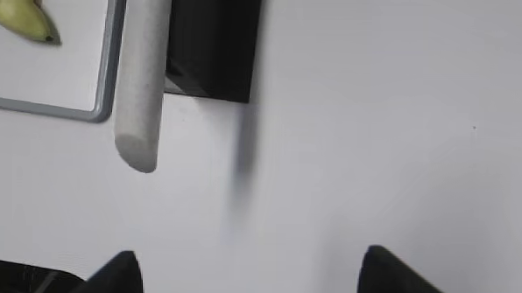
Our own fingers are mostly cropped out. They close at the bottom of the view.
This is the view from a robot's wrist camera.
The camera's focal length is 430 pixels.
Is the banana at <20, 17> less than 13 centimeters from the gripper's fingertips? No.
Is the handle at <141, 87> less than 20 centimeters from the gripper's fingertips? Yes.
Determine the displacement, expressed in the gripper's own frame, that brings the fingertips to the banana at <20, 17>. Left by 17.1 centimeters, up by 5.9 centimeters, forward by 26.0 centimeters.
